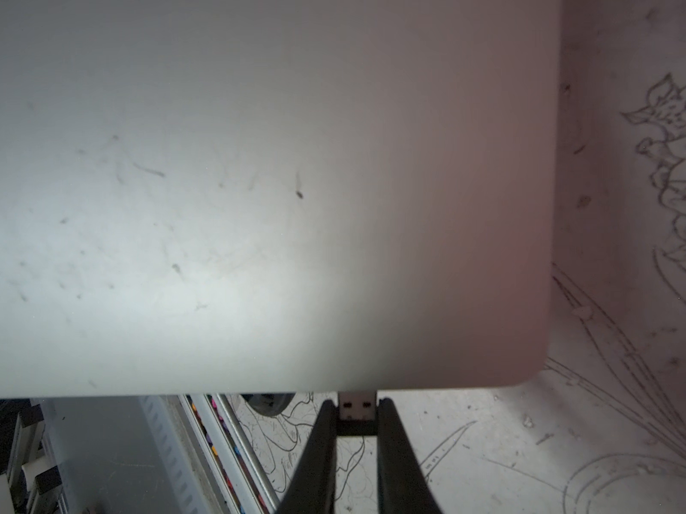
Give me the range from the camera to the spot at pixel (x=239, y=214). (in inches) About 2.6 inches.
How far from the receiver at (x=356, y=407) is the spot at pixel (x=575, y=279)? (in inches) About 3.5 inches.
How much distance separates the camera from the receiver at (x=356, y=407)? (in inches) About 3.4 inches.
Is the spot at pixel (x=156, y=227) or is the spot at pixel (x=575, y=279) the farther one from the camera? The spot at pixel (x=575, y=279).
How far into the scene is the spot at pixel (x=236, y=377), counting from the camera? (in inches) About 3.1 inches.
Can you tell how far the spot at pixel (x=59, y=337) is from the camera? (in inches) About 3.2 inches.
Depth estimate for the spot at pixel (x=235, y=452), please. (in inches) About 9.1 inches.
